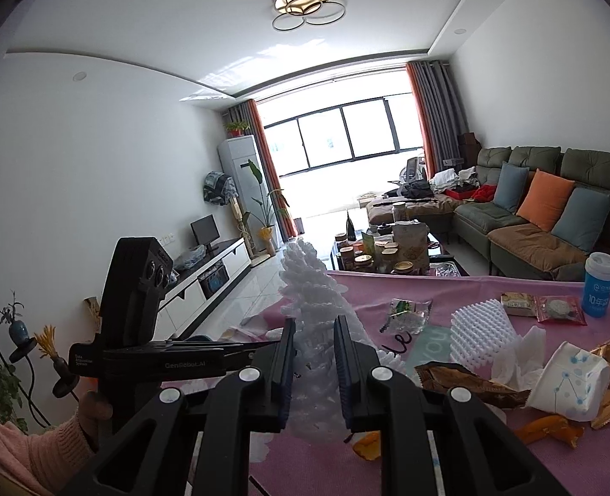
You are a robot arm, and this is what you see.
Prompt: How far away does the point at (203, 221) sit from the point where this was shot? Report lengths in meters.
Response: About 2.78 metres.

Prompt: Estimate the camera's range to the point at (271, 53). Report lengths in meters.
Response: About 2.23 metres.

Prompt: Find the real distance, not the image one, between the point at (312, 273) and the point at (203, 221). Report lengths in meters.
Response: About 2.90 metres.

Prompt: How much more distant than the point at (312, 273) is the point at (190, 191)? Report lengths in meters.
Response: About 2.61 metres.

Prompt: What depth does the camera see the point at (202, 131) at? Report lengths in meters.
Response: About 3.07 metres.

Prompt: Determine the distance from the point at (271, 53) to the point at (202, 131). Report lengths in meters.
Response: About 1.41 metres.

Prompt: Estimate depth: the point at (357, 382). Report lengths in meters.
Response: About 0.07 metres.

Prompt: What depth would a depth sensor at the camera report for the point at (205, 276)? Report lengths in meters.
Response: About 2.25 metres.

